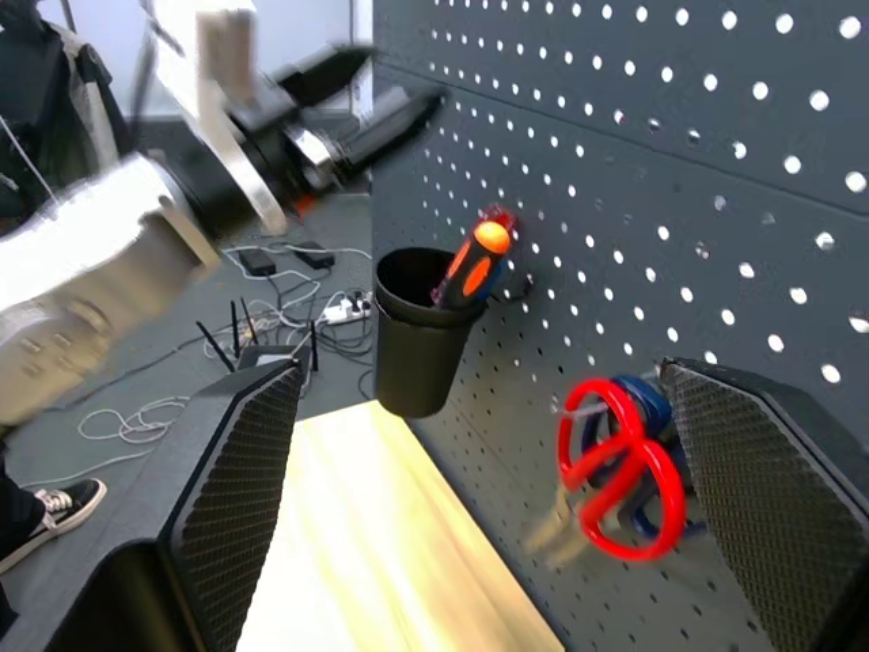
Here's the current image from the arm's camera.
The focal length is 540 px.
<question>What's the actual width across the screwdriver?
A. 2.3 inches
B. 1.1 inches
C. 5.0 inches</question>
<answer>B.</answer>
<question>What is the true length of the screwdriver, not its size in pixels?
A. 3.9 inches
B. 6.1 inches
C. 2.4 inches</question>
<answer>C.</answer>
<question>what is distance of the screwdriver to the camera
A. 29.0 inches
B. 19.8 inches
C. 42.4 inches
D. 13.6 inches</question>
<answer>D.</answer>
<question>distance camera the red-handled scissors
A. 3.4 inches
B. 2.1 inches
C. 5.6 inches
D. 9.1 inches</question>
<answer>D.</answer>
